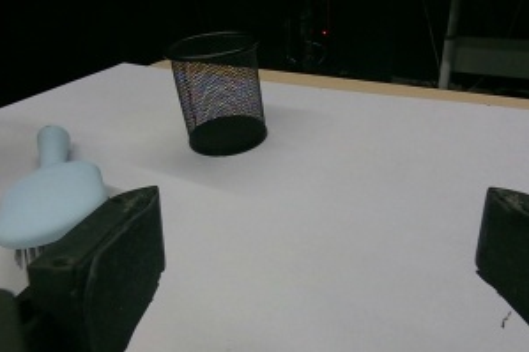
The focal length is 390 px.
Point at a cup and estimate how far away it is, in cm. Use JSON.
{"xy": [216, 89], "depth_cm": 34.0}
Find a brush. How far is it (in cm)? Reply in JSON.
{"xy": [48, 202], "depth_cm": 26.3}
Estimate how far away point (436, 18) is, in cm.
172.6
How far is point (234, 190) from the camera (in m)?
0.327
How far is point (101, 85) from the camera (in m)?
0.592
